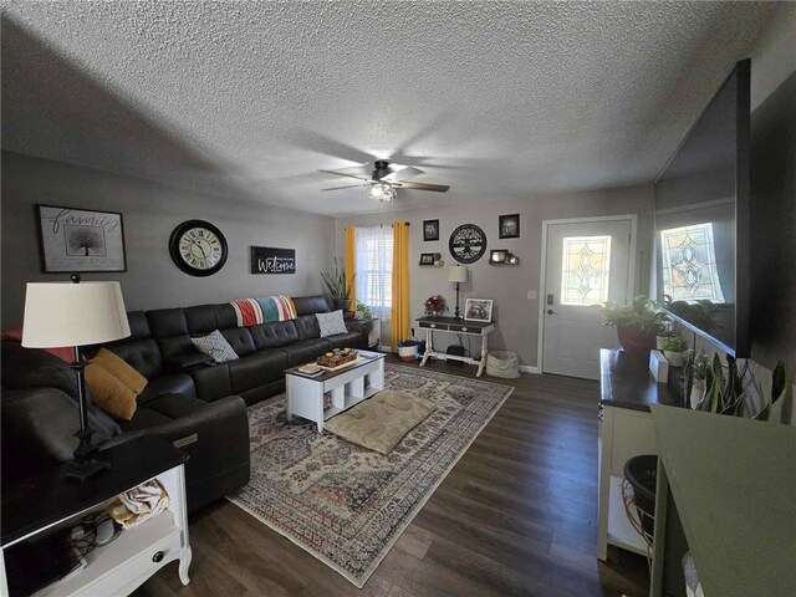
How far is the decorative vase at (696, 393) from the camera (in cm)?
139.3
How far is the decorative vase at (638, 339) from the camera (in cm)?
229.9
